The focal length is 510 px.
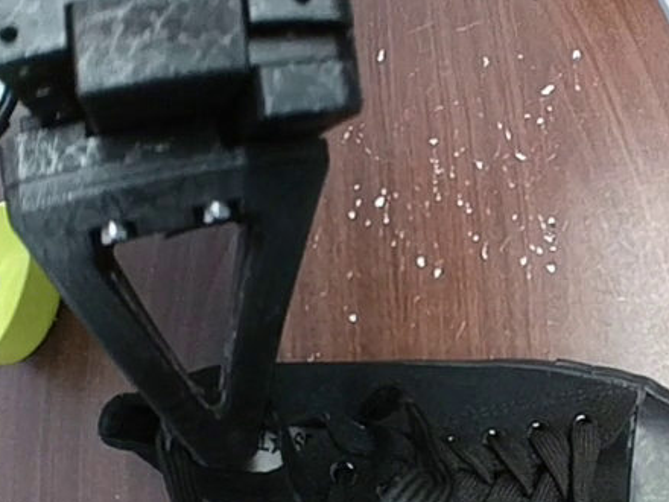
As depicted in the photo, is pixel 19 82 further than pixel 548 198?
No

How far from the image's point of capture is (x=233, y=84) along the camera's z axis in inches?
3.13

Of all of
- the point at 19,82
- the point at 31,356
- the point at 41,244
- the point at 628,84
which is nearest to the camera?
the point at 19,82

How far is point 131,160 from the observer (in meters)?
0.090

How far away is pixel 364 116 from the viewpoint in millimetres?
286

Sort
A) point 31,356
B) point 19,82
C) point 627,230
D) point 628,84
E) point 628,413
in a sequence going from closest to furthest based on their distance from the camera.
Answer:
1. point 19,82
2. point 628,413
3. point 627,230
4. point 628,84
5. point 31,356

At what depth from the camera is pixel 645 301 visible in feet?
0.648

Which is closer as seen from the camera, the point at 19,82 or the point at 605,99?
the point at 19,82

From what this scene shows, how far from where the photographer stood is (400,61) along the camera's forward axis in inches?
11.59

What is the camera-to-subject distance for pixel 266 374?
0.121m

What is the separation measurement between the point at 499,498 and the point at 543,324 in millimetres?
90

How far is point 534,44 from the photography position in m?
0.269

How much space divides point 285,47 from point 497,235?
0.178 meters

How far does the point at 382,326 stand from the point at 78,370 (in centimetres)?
19.6

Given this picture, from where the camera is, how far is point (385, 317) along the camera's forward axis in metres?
0.236

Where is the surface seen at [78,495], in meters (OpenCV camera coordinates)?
(-0.157, 0.141, 0.257)

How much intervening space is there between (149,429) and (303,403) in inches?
2.44

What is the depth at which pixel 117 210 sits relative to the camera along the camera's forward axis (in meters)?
0.092

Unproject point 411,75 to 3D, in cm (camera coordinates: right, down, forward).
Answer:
(4.4, -10.4, 28.7)

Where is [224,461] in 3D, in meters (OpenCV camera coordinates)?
(-0.030, 0.054, 0.124)

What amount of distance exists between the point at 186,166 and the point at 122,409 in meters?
0.127

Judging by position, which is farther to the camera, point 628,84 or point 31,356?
point 31,356

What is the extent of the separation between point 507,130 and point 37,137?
0.226 meters
